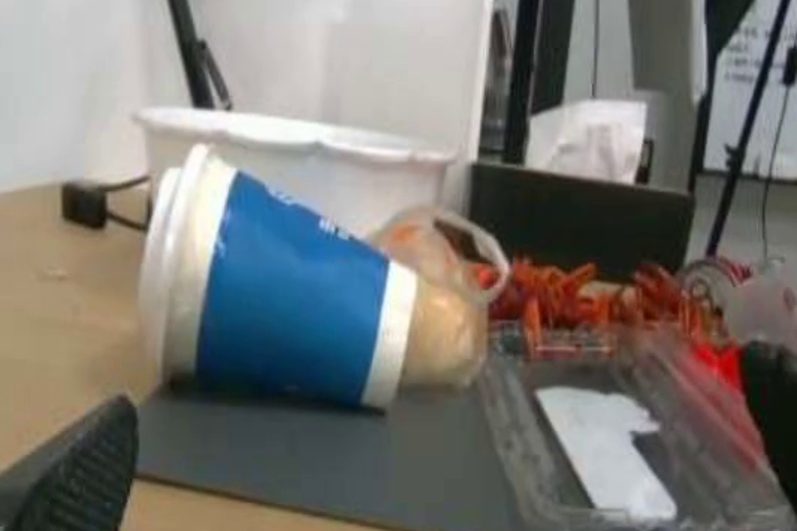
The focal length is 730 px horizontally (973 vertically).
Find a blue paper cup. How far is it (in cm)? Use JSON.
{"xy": [265, 298], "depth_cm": 32.6}
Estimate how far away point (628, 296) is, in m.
0.506
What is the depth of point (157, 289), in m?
0.323
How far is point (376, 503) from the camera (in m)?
0.279
